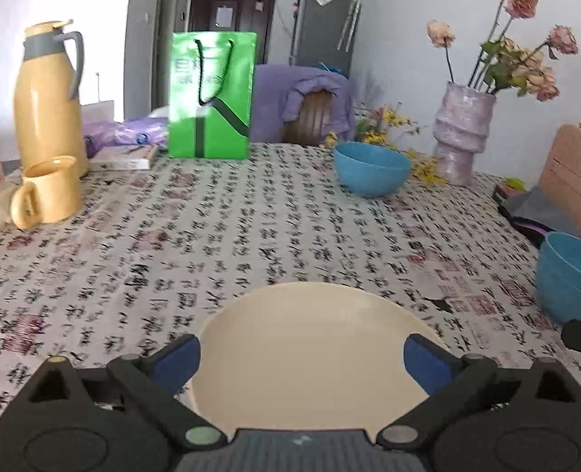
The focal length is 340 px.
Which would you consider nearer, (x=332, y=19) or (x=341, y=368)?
(x=341, y=368)

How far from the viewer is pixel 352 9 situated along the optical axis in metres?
2.603

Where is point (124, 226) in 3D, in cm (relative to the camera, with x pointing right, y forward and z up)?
(-23.1, 42.9, 1.6)

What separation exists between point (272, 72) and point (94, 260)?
1.133 m

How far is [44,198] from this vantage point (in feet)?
1.299

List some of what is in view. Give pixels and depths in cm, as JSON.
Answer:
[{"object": "worktop", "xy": [170, 243], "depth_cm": 40.5}]

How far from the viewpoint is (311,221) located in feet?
1.605

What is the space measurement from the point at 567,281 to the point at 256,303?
35.5cm

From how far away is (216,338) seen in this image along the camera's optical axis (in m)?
0.245

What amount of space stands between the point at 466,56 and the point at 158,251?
1.435 meters

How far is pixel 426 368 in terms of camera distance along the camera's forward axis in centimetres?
11.3

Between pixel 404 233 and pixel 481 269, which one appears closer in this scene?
pixel 481 269

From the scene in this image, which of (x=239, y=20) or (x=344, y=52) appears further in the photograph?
(x=239, y=20)

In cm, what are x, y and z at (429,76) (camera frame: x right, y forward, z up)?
(70.4, 149.6, 83.3)

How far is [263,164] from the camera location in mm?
684

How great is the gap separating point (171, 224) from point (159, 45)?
391.3 cm

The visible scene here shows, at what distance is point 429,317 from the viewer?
0.335m

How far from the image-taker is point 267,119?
1276 mm
